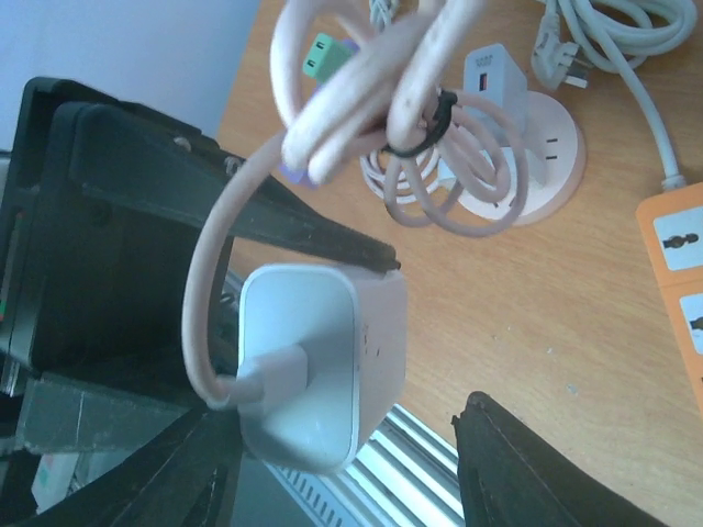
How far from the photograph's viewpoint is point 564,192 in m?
0.309

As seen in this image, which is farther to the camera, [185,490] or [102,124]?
[102,124]

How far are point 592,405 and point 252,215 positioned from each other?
0.985 feet

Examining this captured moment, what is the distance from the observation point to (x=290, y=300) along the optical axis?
9.1cm

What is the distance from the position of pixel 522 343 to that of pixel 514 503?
28.6 cm

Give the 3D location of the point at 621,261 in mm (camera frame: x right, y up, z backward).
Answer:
(190, -1, -298)

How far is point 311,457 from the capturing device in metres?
0.090

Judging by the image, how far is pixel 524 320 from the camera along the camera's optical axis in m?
0.336

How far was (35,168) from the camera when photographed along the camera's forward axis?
0.120m

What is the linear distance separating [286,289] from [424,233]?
320 millimetres

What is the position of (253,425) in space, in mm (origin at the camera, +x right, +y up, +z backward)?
(-21, -36, -94)

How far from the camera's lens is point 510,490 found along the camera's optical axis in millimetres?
73

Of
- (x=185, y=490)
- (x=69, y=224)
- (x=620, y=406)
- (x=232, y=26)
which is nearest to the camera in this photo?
(x=185, y=490)

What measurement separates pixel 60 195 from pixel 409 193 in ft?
1.082

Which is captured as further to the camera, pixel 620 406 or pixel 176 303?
pixel 620 406

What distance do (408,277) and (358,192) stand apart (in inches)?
4.26

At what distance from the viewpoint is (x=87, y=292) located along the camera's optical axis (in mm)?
120

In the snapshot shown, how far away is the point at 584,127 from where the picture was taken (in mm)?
321

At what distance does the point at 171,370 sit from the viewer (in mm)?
124

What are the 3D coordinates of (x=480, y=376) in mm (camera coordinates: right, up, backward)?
(108, -95, -353)

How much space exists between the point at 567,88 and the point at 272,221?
32.2 centimetres

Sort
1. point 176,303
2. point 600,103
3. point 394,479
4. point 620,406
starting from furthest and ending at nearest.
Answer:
point 394,479
point 600,103
point 620,406
point 176,303

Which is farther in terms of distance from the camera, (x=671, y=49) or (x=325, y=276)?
(x=671, y=49)
